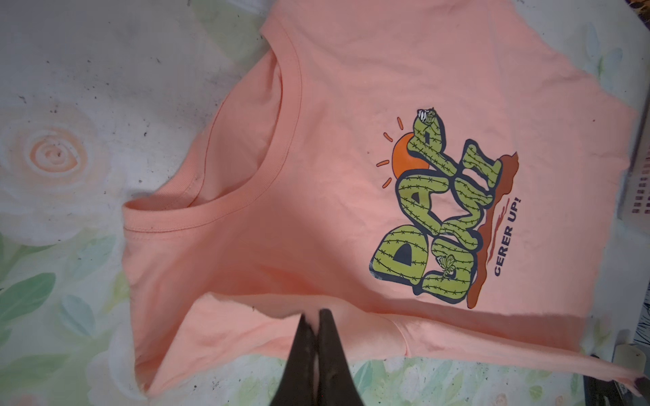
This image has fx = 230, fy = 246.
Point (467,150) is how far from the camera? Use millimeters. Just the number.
281
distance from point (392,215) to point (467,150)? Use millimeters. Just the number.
126
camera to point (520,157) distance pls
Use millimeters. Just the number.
312
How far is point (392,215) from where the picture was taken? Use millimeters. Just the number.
256
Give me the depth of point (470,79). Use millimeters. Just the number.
277
